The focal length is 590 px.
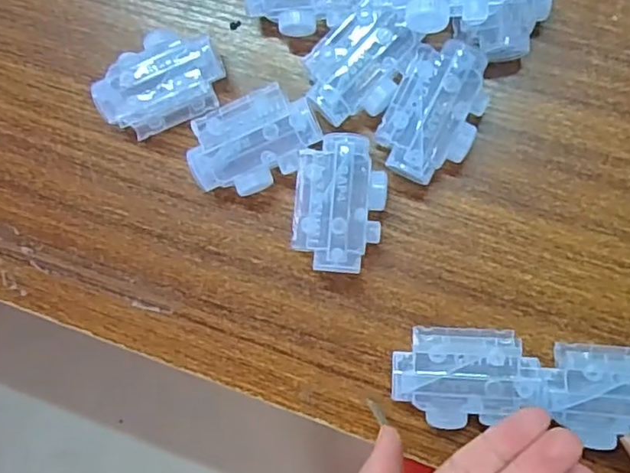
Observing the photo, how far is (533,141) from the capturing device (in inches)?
12.10

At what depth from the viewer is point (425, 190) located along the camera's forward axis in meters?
0.315

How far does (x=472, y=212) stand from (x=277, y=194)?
105 millimetres

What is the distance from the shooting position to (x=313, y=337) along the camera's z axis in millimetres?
318

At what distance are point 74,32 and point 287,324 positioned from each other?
0.212 m

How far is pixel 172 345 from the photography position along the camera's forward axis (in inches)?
12.86

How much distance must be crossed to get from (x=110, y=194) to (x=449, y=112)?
0.638 ft

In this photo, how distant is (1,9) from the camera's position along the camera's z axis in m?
0.351

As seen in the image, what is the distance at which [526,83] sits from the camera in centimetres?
30.9

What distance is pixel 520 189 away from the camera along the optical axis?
30.8 cm

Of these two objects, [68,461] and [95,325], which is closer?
[95,325]

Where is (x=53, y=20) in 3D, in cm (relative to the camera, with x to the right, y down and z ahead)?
(-15.6, -12.8, 34.8)

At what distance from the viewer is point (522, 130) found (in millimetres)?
309

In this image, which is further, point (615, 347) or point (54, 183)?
point (54, 183)

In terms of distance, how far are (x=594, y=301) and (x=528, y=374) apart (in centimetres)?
5.6

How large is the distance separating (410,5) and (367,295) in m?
0.146

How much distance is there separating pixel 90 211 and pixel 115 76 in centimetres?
7.8

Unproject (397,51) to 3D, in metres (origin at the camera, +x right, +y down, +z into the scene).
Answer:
(0.041, -0.093, 0.296)

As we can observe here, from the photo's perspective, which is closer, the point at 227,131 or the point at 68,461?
the point at 227,131

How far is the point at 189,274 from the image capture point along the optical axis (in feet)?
1.079

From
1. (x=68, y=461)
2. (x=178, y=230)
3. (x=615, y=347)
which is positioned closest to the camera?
(x=615, y=347)

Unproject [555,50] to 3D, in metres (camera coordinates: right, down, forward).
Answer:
(0.126, -0.097, 0.307)

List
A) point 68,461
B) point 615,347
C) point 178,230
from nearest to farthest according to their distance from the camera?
1. point 615,347
2. point 178,230
3. point 68,461
